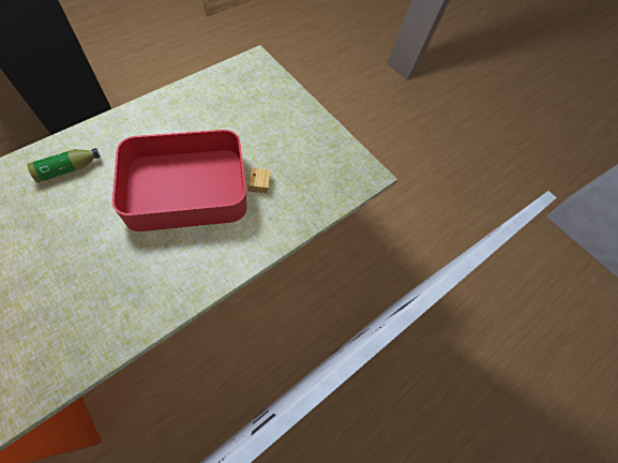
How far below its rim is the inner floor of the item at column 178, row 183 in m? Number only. 0.090
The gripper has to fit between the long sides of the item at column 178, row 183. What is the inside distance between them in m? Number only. 0.244
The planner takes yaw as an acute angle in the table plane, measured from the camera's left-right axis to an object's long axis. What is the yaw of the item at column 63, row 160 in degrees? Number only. 28
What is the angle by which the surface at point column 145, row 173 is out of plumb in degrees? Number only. 90
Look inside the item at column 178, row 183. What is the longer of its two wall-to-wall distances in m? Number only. 0.330
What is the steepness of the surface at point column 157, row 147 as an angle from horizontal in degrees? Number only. 90
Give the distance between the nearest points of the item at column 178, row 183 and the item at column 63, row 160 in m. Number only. 0.077
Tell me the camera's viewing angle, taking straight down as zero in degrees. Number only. 27
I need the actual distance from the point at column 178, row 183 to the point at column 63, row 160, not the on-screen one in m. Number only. 0.321
